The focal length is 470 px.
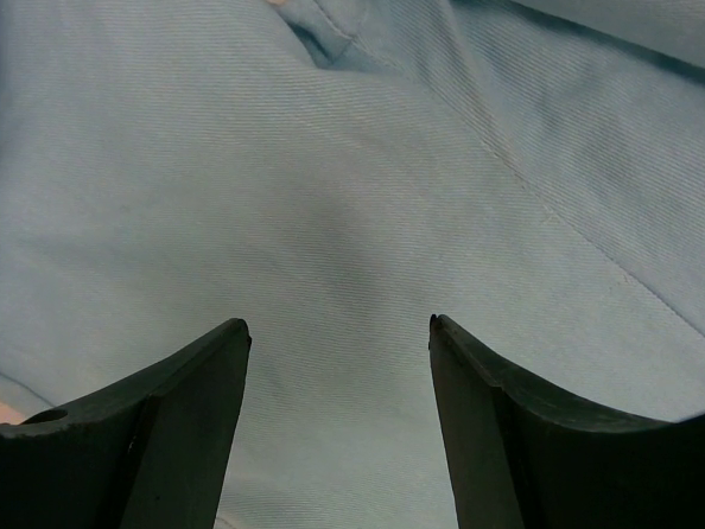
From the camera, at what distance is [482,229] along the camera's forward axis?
19.5 cm

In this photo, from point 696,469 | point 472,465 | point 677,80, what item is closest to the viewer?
point 696,469

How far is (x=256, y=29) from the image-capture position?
0.593ft

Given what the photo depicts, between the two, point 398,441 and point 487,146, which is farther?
point 398,441

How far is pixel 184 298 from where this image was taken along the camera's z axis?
22.2 cm

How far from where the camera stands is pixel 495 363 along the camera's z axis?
0.10 meters

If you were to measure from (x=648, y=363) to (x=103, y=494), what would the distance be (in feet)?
0.69

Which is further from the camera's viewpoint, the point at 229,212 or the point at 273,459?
the point at 273,459

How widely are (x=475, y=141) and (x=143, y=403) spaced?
15.3 cm

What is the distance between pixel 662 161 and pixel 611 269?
4.6 cm

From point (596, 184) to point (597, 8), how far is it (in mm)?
63

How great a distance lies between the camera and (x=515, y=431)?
0.07m

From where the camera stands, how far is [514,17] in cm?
17.3

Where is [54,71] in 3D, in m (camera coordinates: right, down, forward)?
(-0.129, -0.083, 0.201)

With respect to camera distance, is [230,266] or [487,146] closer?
[487,146]

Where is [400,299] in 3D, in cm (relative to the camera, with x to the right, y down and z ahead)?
(2.1, 1.5, 20.6)

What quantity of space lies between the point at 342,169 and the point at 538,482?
150 mm

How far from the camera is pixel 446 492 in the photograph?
0.23m

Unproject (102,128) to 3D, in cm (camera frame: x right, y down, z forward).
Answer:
(-10.9, -5.9, 20.4)

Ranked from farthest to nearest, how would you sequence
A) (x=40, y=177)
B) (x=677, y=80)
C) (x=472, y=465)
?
(x=40, y=177)
(x=677, y=80)
(x=472, y=465)

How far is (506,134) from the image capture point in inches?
7.23

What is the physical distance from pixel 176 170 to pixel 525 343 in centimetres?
17.0

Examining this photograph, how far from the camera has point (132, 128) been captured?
0.659 ft
